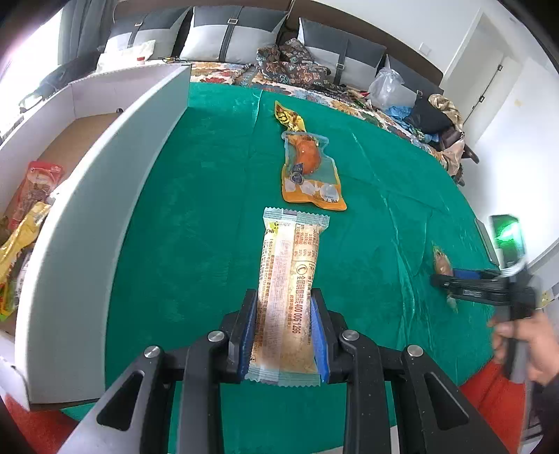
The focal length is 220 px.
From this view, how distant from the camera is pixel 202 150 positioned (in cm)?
28.5

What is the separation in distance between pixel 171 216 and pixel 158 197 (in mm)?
37

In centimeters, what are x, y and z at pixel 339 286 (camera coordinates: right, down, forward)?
(6.1, 5.0, 22.2)

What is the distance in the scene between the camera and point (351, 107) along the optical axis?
2.800 ft

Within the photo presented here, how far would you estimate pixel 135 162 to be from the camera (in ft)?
0.614

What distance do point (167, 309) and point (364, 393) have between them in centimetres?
17.0

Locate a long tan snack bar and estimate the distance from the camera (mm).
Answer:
[287, 297], 113 mm

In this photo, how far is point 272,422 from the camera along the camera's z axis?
0.133 metres

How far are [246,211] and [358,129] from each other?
0.447 m

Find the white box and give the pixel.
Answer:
(87, 224)

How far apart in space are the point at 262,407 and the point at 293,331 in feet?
0.326

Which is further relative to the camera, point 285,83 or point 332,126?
point 285,83

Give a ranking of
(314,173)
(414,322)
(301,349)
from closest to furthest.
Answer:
1. (301,349)
2. (414,322)
3. (314,173)

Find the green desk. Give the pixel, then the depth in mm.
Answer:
[196,217], 221 mm

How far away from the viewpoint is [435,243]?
1.066ft

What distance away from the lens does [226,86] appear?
46.5 centimetres

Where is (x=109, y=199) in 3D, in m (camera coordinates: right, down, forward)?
(-0.161, -0.038, 0.151)

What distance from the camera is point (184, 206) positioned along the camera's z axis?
0.225 m

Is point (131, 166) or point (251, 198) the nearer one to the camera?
point (131, 166)

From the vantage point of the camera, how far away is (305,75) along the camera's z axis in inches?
31.08
